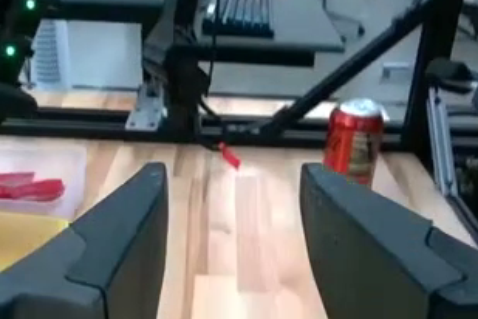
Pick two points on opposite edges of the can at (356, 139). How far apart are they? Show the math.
Real size ≈ 6.2 cm
Opposite edges: (328, 133), (379, 145)
Apparent size = √((379 - 328)² + (145 - 133)²) = 52 px
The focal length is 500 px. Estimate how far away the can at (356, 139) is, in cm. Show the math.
Depth = focal length · real size / apparent size = 500 · 6.2 / 52 = 59.6 cm
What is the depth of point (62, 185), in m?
0.607
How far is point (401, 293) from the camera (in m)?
0.065
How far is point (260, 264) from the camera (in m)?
0.534
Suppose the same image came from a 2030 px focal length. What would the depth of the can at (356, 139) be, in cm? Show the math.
Depth = focal length · real size / apparent size = 2030 · 6.2 / 52 = 242.0 cm
